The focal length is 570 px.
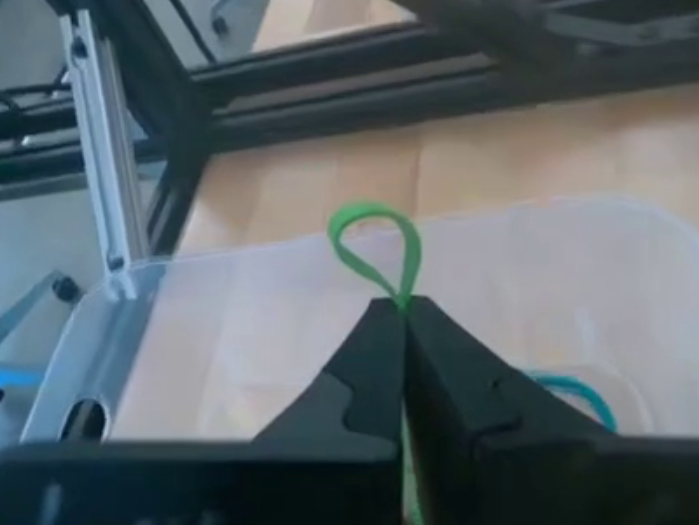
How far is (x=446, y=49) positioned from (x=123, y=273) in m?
0.22

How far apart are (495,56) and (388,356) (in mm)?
245

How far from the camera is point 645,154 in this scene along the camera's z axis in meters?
0.26

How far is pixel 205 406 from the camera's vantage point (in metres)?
0.25

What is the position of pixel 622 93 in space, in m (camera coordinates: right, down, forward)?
(0.137, -0.084, 0.282)

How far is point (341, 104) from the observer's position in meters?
0.33

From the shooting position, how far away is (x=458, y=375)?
7.6 cm

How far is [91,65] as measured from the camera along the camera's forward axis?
0.29m

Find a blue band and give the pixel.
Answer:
(577, 399)

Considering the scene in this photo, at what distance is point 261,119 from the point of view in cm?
34.1

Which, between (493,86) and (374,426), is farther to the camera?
(493,86)

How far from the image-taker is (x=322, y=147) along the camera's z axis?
0.33m

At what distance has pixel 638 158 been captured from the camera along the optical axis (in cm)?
25.7

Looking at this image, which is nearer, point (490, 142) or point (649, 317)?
point (649, 317)

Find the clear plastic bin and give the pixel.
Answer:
(621,279)

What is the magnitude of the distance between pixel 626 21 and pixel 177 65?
24.8 centimetres

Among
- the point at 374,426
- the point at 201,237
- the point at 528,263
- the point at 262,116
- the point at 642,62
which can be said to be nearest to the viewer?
the point at 374,426

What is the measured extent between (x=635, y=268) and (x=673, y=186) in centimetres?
4.6

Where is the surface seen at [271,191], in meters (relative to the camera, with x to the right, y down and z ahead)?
(-0.044, -0.040, 0.321)
